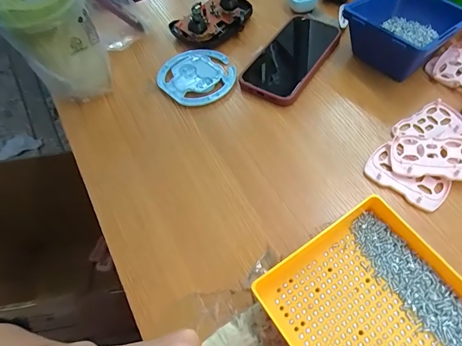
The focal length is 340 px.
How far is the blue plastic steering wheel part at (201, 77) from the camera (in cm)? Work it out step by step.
Opposite edges: (156, 76), (236, 76)
Actual size ~ 11.1 cm
Apparent size = 236 - 156 = 80 px
Depth = focal length * actual size / apparent size = 340 * 11.1 / 80 = 47.2 cm
